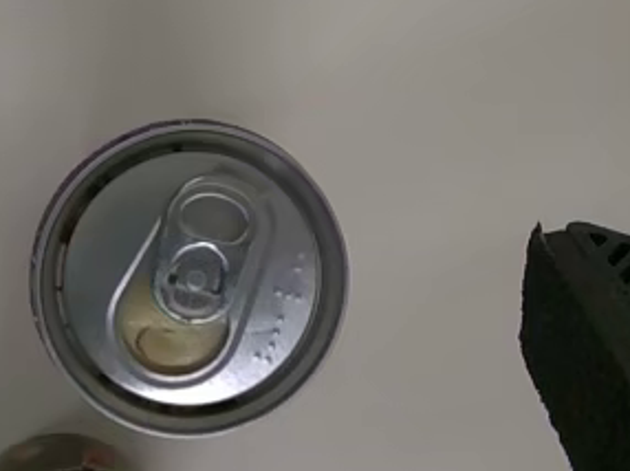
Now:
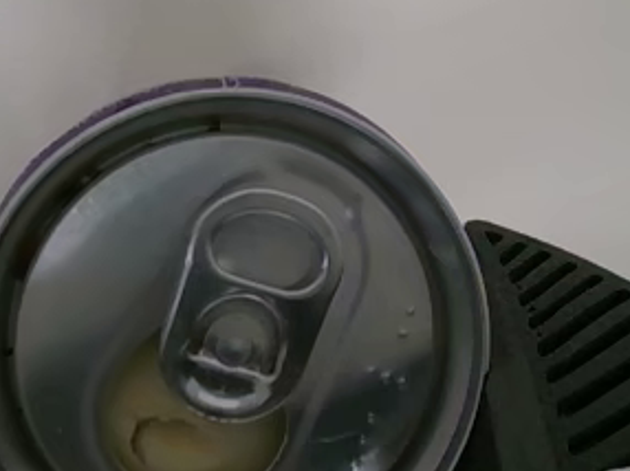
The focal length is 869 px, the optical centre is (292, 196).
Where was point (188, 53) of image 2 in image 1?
[154, 99]
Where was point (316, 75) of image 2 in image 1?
[255, 114]
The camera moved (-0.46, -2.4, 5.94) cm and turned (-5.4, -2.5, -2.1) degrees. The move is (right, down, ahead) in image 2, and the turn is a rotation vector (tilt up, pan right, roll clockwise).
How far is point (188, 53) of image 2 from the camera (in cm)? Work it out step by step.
Match in image 1: (154, 99)
Lens distortion: small
With the camera's turn undone = (154, 99) rotated by (5.4, 2.5, 2.1) degrees = (196, 11)
Parallax in y = 11 - 53 = -42 px
Pixels from centre = 11 - 196 = -185 px
Depth = (focal length · move down - pixels from centre · move ahead) / parallax = (869 · (-2.4) - (-185) · 5.94) / (-42) = (-2085.6 - (-1098.9)) / (-42) = -986.7 / (-42) = 23.5 cm
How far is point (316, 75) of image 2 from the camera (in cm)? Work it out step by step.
Match in image 1: (255, 114)
Lens distortion: small
With the camera's turn undone = (255, 114) rotated by (5.4, 2.5, 2.1) degrees = (297, 30)
Parallax in y = 30 - 75 = -45 px
Pixels from centre = 30 - 196 = -166 px
Depth = (focal length · move down - pixels from centre · move ahead) / parallax = (869 · (-2.4) - (-166) · 5.94) / (-45) = (-2085.6 - (-986.04)) / (-45) = -1099.56 / (-45) = 24.4 cm
